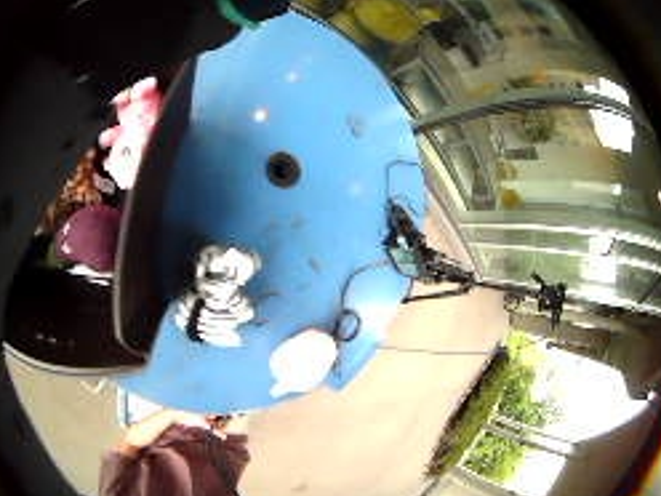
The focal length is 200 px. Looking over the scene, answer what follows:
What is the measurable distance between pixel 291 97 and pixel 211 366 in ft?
1.88

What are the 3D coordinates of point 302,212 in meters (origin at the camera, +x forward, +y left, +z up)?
(0.406, 0.056, 0.074)

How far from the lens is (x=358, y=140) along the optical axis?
0.48 metres

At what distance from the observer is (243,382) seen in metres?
0.34

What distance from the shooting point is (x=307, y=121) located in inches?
15.63

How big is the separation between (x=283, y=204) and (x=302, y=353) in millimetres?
311

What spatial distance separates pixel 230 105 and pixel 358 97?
341 mm

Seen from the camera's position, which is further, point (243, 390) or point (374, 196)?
point (374, 196)

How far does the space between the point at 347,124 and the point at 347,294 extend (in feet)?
1.40

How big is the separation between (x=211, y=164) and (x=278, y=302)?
0.29 meters

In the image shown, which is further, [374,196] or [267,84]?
[374,196]

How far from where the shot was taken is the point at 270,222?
1.207ft

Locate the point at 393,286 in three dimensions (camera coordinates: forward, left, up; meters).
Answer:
(0.590, -0.191, -0.115)

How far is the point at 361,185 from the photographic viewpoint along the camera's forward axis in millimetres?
493

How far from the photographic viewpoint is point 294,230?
1.303 ft

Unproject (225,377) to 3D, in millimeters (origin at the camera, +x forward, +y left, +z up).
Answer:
(316, 206, -254)

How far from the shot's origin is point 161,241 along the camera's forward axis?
258mm

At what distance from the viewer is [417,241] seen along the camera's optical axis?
1.618 feet

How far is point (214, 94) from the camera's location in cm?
28.2

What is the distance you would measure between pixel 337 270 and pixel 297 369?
0.780 ft
